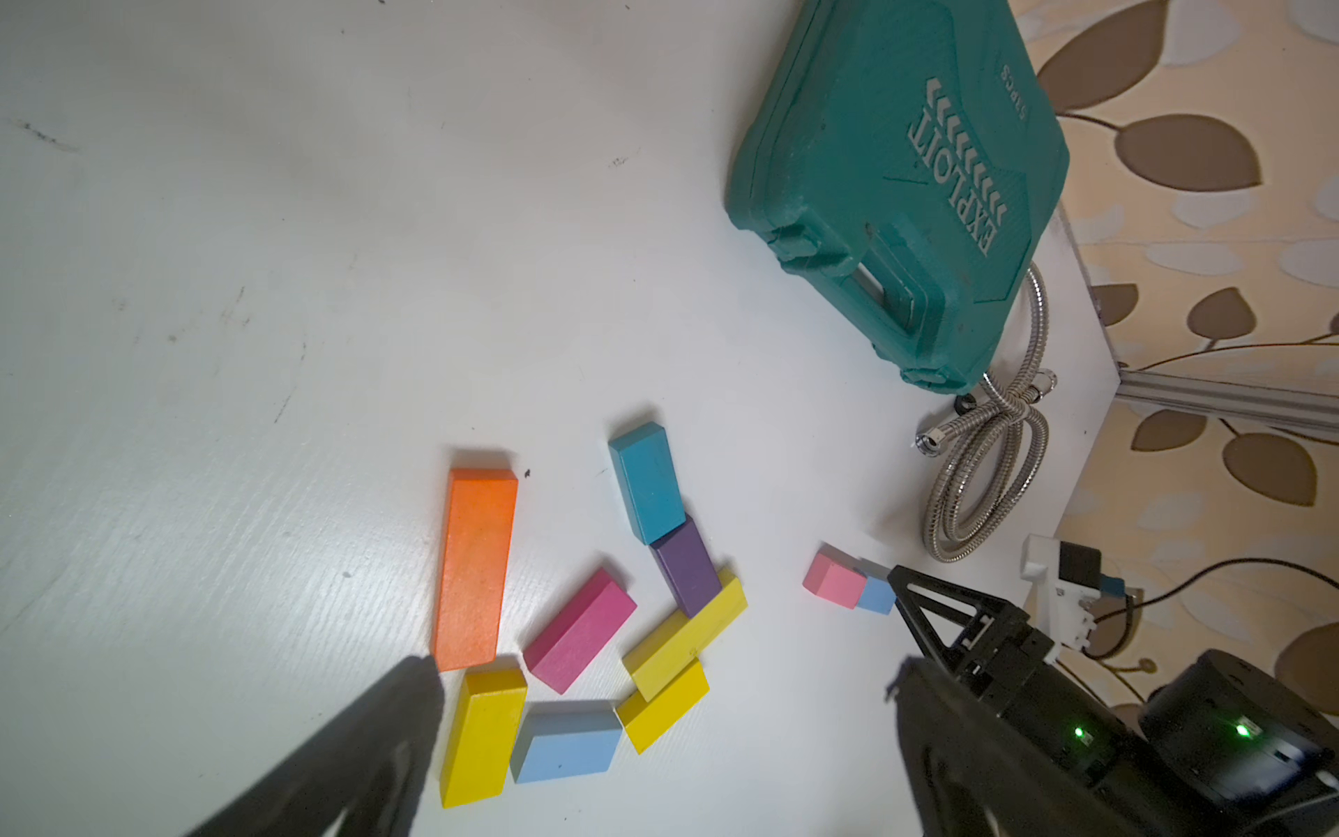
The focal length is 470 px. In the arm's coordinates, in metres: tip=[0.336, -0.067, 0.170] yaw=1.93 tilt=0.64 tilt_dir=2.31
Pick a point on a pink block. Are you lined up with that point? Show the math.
Pink block: pixel (597, 612)
Where the gripper would land if it went straight down: (484, 466)
Gap right in the picture ≈ 0.051 m
Gap up in the picture ≈ -0.089 m
Picture right, in the arm's axes = (cos(yaw), sin(yaw)) = (cos(1.93), sin(1.93)) = (-0.352, 0.936)
Picture up, in the arm's axes = (-sin(yaw), cos(yaw)) = (-0.936, -0.352)
Move = gap right · picture right + gap up · picture up = 0.051 · (-0.352, 0.936) + (-0.089) · (-0.936, -0.352) = (0.065, 0.079) m
Goal = tip + move = (0.336, -0.067) + (0.065, 0.079) = (0.401, 0.012) m
Distance to move = √(0.065² + 0.079²) = 0.102 m
Lined up (within 0.02 m)? 0.102 ≥ 0.02, so no
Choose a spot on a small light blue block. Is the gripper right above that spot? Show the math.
Small light blue block: pixel (644, 466)
Where the gripper would land if it went straight down: (484, 466)
Gap right in the picture ≈ 0.081 m
Gap up in the picture ≈ -0.013 m
Picture right, in the arm's axes = (cos(yaw), sin(yaw)) = (cos(1.93), sin(1.93)) = (-0.352, 0.936)
Picture up, in the arm's axes = (-sin(yaw), cos(yaw)) = (-0.936, -0.352)
Move = gap right · picture right + gap up · picture up = 0.081 · (-0.352, 0.936) + (-0.013) · (-0.936, -0.352) = (-0.016, 0.080) m
Goal = tip + move = (0.336, -0.067) + (-0.016, 0.080) = (0.320, 0.013) m
Distance to move = √((-0.016)² + 0.080²) = 0.082 m
Lined up (within 0.02 m)? 0.082 ≥ 0.02, so no
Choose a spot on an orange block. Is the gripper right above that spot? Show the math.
Orange block: pixel (481, 503)
Where the gripper would land if it went straight down: (484, 466)
Gap right in the picture ≈ -0.004 m
Gap up in the picture ≈ -0.013 m
Picture right, in the arm's axes = (cos(yaw), sin(yaw)) = (cos(1.93), sin(1.93)) = (-0.352, 0.936)
Picture up, in the arm's axes = (-sin(yaw), cos(yaw)) = (-0.936, -0.352)
Move = gap right · picture right + gap up · picture up = -0.004 · (-0.352, 0.936) + (-0.013) · (-0.936, -0.352) = (0.014, 0.001) m
Goal = tip + move = (0.336, -0.067) + (0.014, 0.001) = (0.350, -0.066) m
Distance to move = √(0.014² + 0.001²) = 0.014 m
Lined up (within 0.02 m)? 0.014 < 0.02, so yes
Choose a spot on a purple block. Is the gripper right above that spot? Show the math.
Purple block: pixel (681, 550)
Where the gripper would land if it went straight down: (484, 466)
Gap right in the picture ≈ 0.107 m
Gap up in the picture ≈ -0.070 m
Picture right, in the arm's axes = (cos(yaw), sin(yaw)) = (cos(1.93), sin(1.93)) = (-0.352, 0.936)
Picture up, in the arm's axes = (-sin(yaw), cos(yaw)) = (-0.936, -0.352)
Move = gap right · picture right + gap up · picture up = 0.107 · (-0.352, 0.936) + (-0.070) · (-0.936, -0.352) = (0.028, 0.125) m
Goal = tip + move = (0.336, -0.067) + (0.028, 0.125) = (0.364, 0.058) m
Distance to move = √(0.028² + 0.125²) = 0.128 m
Lined up (within 0.02 m)? 0.128 ≥ 0.02, so no
